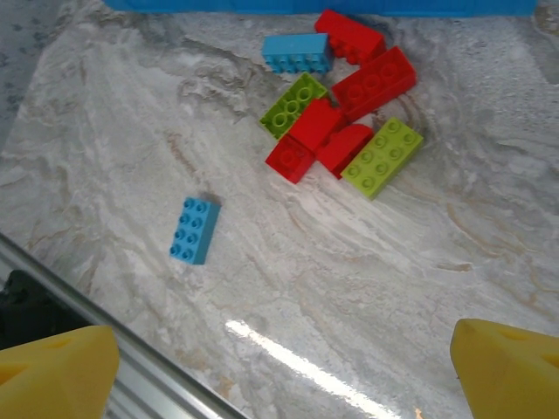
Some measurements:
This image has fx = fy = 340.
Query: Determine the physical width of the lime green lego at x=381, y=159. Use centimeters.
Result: 3.3
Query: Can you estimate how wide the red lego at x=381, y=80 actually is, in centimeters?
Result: 3.6
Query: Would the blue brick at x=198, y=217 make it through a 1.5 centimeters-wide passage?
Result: No
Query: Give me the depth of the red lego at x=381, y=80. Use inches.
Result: 11.2
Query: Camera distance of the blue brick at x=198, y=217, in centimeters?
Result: 33.9
